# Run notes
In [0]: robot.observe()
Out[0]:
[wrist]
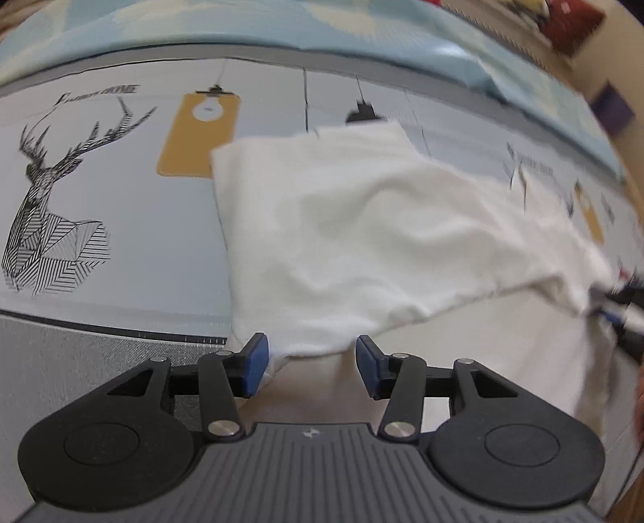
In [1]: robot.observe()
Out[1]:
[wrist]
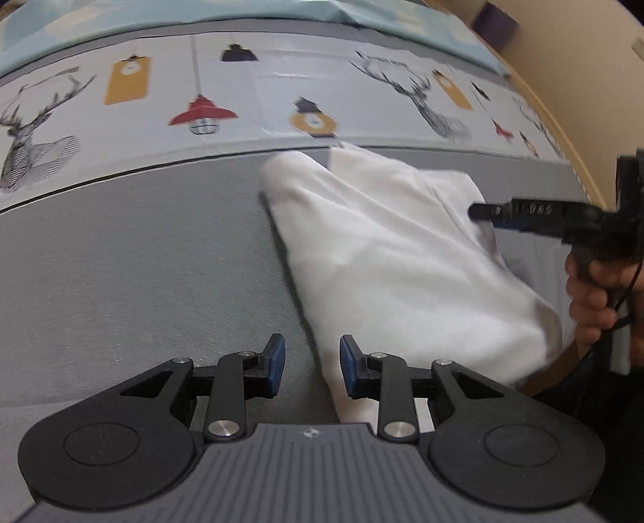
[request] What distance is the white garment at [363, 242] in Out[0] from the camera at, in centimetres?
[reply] around 21.1 centimetres
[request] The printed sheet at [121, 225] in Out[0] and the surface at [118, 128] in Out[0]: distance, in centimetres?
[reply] around 11.7 centimetres
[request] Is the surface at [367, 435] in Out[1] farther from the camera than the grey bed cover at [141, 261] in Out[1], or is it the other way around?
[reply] the grey bed cover at [141, 261] in Out[1]
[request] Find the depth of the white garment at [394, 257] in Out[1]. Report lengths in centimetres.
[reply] around 21.9 centimetres
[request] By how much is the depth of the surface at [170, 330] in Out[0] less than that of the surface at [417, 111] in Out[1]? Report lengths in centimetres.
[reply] 26.4 centimetres
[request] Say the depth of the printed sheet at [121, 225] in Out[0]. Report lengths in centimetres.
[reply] around 19.2 centimetres
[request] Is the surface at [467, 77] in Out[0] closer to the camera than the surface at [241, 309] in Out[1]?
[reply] nope
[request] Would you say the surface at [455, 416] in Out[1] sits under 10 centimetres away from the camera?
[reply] yep
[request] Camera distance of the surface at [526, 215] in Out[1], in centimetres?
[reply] around 20.9 centimetres
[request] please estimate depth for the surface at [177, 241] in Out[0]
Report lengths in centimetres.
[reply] around 19.9 centimetres
